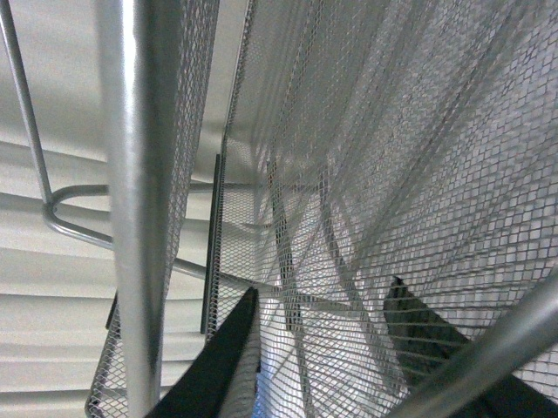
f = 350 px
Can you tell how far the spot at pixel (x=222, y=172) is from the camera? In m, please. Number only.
0.329

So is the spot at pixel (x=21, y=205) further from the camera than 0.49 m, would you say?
No

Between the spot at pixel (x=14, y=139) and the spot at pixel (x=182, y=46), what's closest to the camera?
spot at pixel (x=182, y=46)

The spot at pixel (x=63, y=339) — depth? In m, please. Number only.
0.568

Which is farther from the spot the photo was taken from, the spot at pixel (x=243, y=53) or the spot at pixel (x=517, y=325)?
spot at pixel (x=243, y=53)

